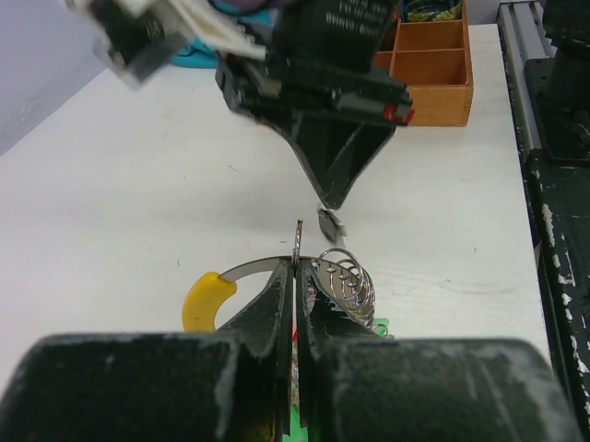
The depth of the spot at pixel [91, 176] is 0.46 m.
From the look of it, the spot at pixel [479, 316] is 0.26 m from the camera.
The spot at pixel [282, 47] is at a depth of 0.17 m.
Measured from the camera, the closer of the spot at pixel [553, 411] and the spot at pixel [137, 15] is the spot at pixel [553, 411].
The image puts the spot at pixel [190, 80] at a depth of 0.60 m.
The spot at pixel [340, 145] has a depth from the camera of 0.22 m.
